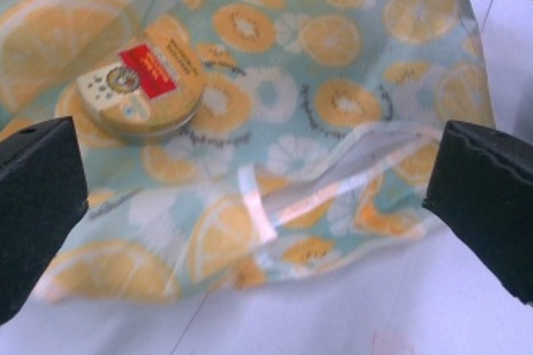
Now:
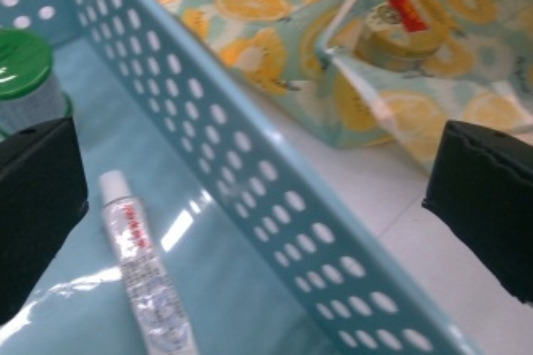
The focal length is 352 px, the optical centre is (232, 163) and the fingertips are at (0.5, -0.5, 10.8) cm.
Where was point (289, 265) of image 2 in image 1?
out of view
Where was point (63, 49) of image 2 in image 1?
out of view
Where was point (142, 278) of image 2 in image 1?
out of view
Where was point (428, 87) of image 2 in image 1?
[130, 222]
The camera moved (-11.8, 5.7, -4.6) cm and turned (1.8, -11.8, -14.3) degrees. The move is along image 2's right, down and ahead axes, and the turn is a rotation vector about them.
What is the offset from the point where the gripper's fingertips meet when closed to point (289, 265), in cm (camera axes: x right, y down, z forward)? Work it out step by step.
Match in image 1: out of view, so can't triangulate
Estimated depth ≈ 16.2 cm
Right of the camera = (x - centre x) · depth / focal length = (289 - 232) · 16.2 / 352 = 2.6 cm
Down from the camera = (y - centre y) · depth / focal length = (265 - 163) · 16.2 / 352 = 4.7 cm
Offset = (right, down, depth) - fingertips = (2.6, 4.7, 16.2) - (0.5, -0.5, 10.8) = (2.1, 5.2, 5.4) cm
Between the fingers? no
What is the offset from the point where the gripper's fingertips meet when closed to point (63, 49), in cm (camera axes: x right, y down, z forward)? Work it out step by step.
Match in image 1: out of view, so can't triangulate
Estimated depth ≈ 22.5 cm
Right of the camera = (x - centre x) · depth / focal length = (63 - 232) · 22.5 / 352 = -10.8 cm
Down from the camera = (y - centre y) · depth / focal length = (49 - 163) · 22.5 / 352 = -7.3 cm
Offset = (right, down, depth) - fingertips = (-10.8, -7.3, 22.5) - (0.5, -0.5, 10.8) = (-11.3, -6.8, 11.7) cm
Between the fingers? no
